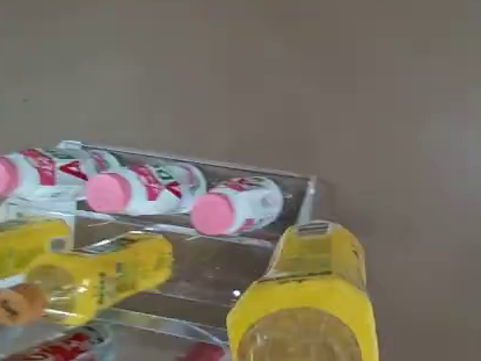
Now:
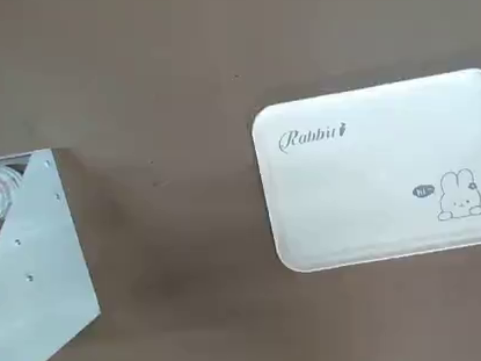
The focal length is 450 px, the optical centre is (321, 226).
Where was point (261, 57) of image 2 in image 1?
out of view
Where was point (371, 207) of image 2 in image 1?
out of view
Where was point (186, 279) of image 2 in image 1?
[392, 337]
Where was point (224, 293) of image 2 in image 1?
out of view
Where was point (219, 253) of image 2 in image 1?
[435, 324]
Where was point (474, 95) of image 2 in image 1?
out of view
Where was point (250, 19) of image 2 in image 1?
out of view
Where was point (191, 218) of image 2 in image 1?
[422, 283]
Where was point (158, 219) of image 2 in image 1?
[389, 273]
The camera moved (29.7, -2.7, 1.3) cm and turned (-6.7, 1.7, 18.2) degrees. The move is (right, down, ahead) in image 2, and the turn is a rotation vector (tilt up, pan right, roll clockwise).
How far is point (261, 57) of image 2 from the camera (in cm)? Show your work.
In image 1: out of view, so can't triangulate
Depth ~ 54.5 cm
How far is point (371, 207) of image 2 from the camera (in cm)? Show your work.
In image 1: out of view, so can't triangulate
Depth ~ 58.6 cm
